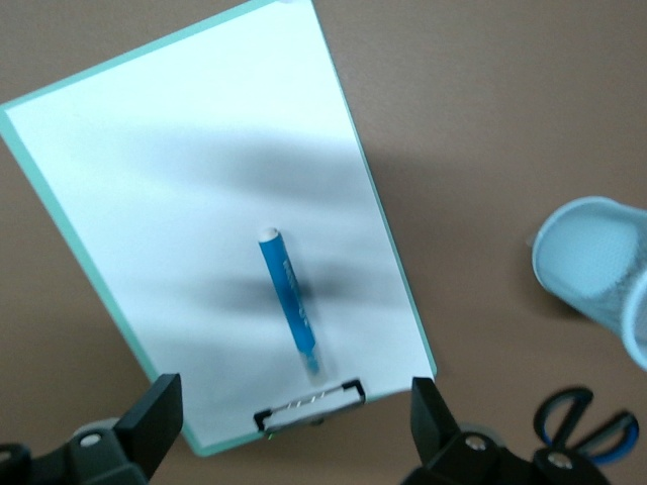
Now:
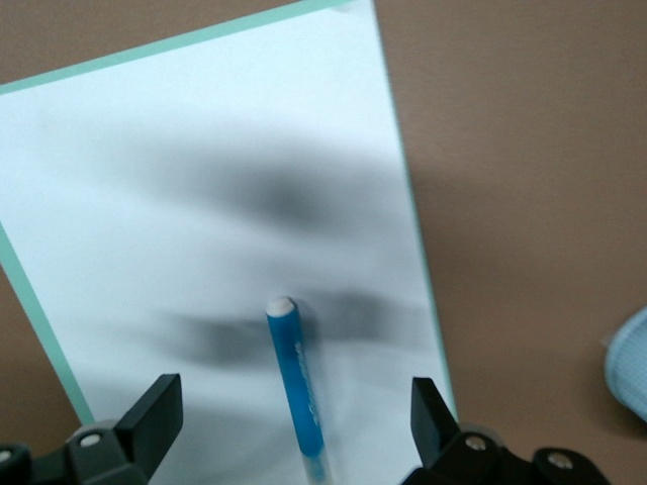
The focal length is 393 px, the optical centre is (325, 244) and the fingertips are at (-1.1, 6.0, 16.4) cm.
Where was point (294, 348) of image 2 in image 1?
[283, 265]
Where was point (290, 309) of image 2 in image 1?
[276, 235]
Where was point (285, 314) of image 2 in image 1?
[272, 239]
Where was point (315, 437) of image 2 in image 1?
[307, 334]
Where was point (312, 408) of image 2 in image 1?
[302, 313]
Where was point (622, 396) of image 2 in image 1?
[547, 284]
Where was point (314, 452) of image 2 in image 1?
[308, 347]
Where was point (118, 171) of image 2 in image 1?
[138, 161]
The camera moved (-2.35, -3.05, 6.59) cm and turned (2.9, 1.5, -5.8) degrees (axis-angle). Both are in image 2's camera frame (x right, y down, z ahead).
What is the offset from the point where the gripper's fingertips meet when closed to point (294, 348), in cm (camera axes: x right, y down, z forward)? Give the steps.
Match in image 1: (283, 265)
Lens distortion: small
With the camera's turn undone = (283, 265) rotated by (-2.9, -1.5, 5.8) degrees = (269, 280)
Disparity in y = 280 − 348 = -68 px
Pixels from centre = 280 − 244 = 36 px
Depth = (focal length × move down − pixels from centre × move ahead) ÷ disparity = (393 × (-3.05) − 36 × 6.59) ÷ (-68) = (-1198.65 − 237.24) ÷ (-68) = -1435.89 ÷ (-68) = 21.1 cm
Right of the camera = (x − centre x) × depth ÷ focal length = (294 − 325) × 21.1 ÷ 393 = -1.7 cm
Down from the camera = (y − centre y) × depth ÷ focal length = (348 − 244) × 21.1 ÷ 393 = 5.6 cm
Offset = (right, down, depth) − fingertips = (-1.7, 5.6, 21.1) − (-1.1, 6.0, 16.4) = (-0.6, -0.4, 4.7) cm
If I closed now, would that point be between the fingertips? no
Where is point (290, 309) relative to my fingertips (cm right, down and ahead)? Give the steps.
Match in image 1: (276, 235)
Lens distortion: small
With the camera's turn undone = (276, 235) rotated by (-2.9, -1.5, 5.8) degrees = (266, 249)
Disparity in y = 249 − 309 = -60 px
Pixels from centre = 249 − 244 = 5 px
Depth = (focal length × move down − pixels from centre × move ahead) ÷ disparity = (393 × (-3.05) − 5 × 6.59) ÷ (-60) = (-1198.65 − 32.95) ÷ (-60) = -1231.6 ÷ (-60) = 20.5 cm
Right of the camera = (x − centre x) × depth ÷ focal length = (290 − 325) × 20.5 ÷ 393 = -1.8 cm
Down from the camera = (y − centre y) × depth ÷ focal length = (309 − 244) × 20.5 ÷ 393 = 3.4 cm
Offset = (right, down, depth) − fingertips = (-1.8, 3.4, 20.5) − (-1.1, 6.0, 16.4) = (-0.7, -2.6, 4.1) cm
If I closed now, would that point be between the fingertips? no
